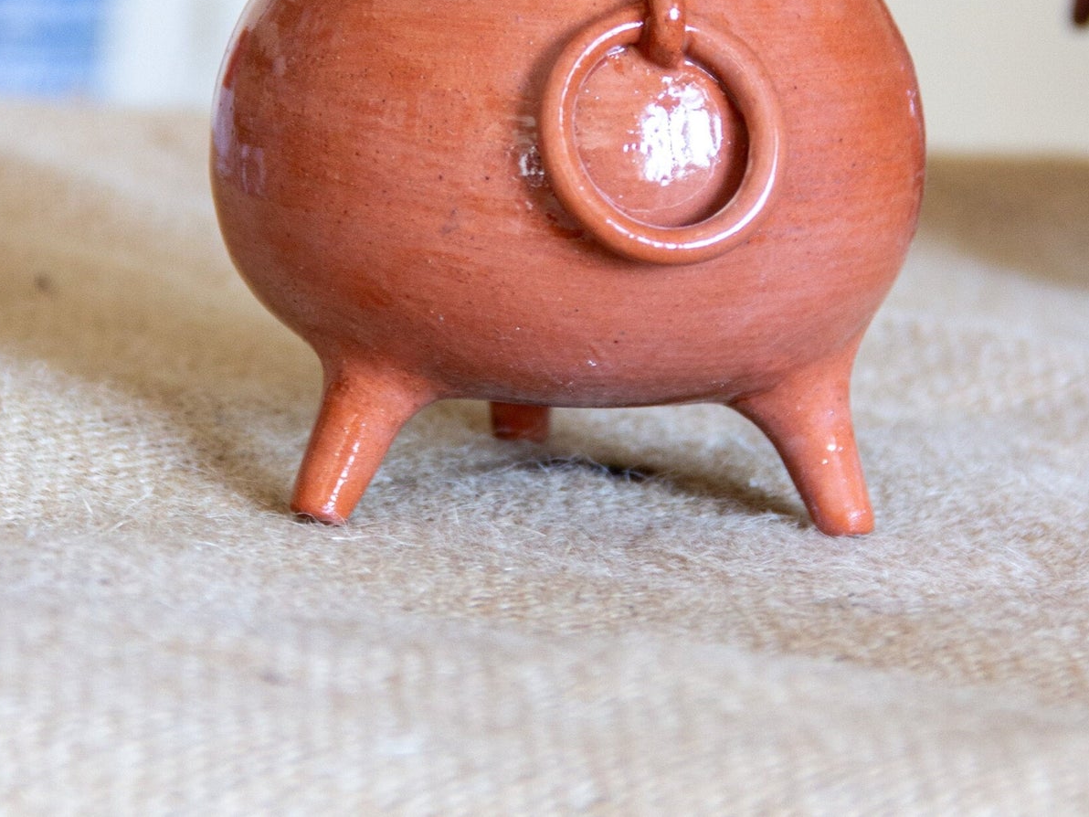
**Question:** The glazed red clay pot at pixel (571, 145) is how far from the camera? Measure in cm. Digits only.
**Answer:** 41.7

